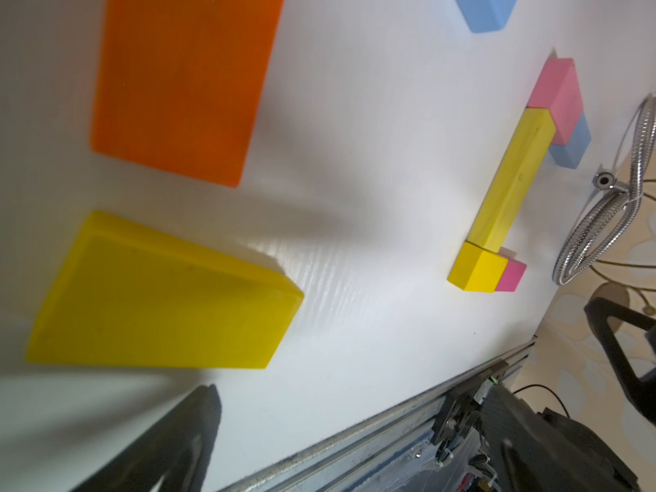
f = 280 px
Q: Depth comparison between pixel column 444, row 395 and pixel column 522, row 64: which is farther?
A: I'd go with pixel column 444, row 395.
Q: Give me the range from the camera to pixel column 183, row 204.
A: It's roughly 7.9 cm from the lens.
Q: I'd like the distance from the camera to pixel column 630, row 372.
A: Estimated at 19.9 cm.
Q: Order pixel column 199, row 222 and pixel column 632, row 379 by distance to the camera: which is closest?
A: That would be pixel column 199, row 222.
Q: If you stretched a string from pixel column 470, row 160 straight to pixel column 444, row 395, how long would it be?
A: It's about 24.7 cm.
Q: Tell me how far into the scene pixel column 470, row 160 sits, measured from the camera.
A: Roughly 15.2 cm.
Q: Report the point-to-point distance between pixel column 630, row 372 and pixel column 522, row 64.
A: Close to 23.9 cm.
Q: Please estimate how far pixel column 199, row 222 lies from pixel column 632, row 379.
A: ~32.0 cm
